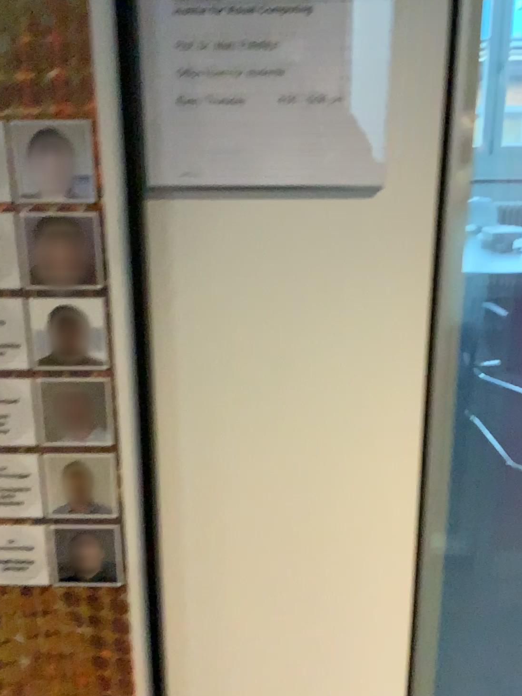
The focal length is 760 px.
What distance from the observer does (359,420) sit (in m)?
0.76

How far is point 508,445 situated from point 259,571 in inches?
113

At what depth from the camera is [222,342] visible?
739mm

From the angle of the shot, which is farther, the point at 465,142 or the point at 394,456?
the point at 394,456

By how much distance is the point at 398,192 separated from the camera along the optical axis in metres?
0.68

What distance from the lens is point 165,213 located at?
698mm

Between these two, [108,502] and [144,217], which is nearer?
[144,217]

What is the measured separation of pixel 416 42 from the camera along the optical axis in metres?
0.64

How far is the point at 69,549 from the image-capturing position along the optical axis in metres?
0.80

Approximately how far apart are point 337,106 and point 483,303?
2.97 meters

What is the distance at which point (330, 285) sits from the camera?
72 cm

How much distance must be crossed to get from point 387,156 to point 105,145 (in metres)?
0.25

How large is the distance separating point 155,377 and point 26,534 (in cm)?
21

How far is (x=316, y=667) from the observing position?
0.87m

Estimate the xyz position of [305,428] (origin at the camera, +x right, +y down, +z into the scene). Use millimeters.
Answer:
(44, 79, 766)

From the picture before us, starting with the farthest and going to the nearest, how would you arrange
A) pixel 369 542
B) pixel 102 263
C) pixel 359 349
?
pixel 369 542
pixel 359 349
pixel 102 263

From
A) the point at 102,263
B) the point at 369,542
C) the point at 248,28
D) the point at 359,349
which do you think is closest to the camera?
the point at 248,28

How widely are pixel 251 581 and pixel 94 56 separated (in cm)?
55

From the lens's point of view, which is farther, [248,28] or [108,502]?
[108,502]

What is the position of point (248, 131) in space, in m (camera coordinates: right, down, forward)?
(-0.01, -0.19, 0.66)

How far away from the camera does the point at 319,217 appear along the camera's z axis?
69cm

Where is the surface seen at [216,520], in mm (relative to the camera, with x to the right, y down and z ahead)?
(-47, 179, 806)

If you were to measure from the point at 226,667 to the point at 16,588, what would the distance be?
0.25 meters
